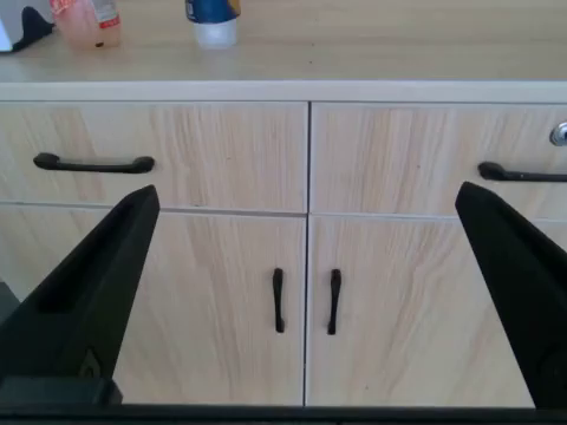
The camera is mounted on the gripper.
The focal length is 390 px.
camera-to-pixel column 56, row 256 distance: 51.0 cm.
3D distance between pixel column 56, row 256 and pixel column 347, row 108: 41.9 cm.
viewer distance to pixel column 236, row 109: 35.9 cm.
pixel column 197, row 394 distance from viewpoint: 78.1 cm.
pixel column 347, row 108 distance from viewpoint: 36.0 cm.
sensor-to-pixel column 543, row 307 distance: 8.0 cm.
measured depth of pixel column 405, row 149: 39.2 cm.
